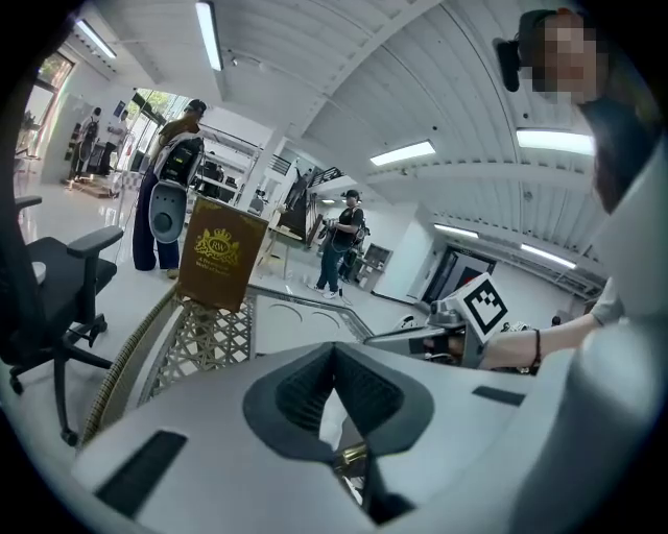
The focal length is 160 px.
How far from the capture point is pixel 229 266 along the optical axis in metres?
0.293

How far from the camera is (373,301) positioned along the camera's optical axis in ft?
11.732

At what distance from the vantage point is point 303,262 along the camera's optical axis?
4098 mm

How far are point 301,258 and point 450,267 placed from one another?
504.6 cm

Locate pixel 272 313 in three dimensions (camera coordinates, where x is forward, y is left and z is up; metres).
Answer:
(0.323, 0.130, -0.104)

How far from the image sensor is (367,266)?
419.7 centimetres

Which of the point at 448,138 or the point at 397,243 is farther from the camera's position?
the point at 397,243

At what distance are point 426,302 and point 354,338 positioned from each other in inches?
229.28

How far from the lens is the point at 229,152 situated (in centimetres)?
498.6

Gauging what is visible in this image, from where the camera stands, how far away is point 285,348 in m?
0.245

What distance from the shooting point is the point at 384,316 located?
2.956 m

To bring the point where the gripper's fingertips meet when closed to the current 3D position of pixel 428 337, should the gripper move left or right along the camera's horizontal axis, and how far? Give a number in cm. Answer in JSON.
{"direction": "right", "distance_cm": 10.1}

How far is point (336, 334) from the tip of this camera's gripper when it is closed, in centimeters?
27.3

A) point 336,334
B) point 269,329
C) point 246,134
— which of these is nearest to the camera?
point 269,329

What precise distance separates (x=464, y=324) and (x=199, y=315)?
44.6 cm

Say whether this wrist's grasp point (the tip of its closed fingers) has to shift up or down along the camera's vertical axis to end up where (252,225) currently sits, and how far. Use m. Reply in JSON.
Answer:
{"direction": "up", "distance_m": 0.133}

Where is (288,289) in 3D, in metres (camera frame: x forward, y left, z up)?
(2.179, 0.630, -0.335)

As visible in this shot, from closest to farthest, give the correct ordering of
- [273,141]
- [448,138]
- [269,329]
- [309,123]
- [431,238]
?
[269,329] < [448,138] < [309,123] < [273,141] < [431,238]

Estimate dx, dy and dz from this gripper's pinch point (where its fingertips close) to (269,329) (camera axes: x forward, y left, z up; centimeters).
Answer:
(16.1, 12.6, -6.5)

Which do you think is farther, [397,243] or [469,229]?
[397,243]

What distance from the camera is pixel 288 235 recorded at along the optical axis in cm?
201.9

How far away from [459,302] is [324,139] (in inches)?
152.57

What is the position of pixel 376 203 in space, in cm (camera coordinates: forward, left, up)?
(476.7, -139.8, 200.5)

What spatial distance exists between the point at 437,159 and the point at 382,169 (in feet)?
4.468

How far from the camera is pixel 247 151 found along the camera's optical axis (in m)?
2.366

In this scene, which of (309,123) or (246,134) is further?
(246,134)

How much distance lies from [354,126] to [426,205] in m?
2.713
